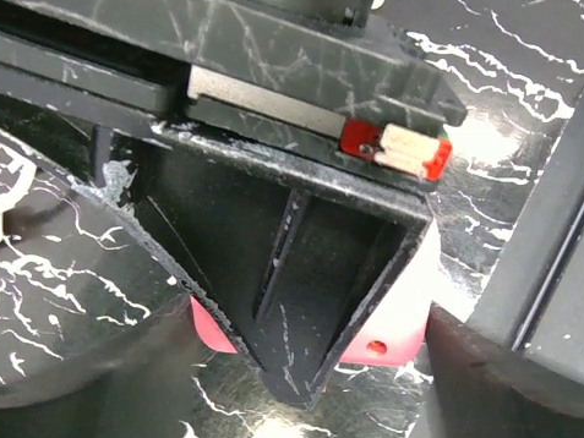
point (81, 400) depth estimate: 7.3 cm
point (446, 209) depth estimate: 33.9 cm
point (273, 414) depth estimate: 32.1 cm
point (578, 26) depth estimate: 35.9 cm
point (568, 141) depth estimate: 34.5 cm
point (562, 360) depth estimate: 31.0 cm
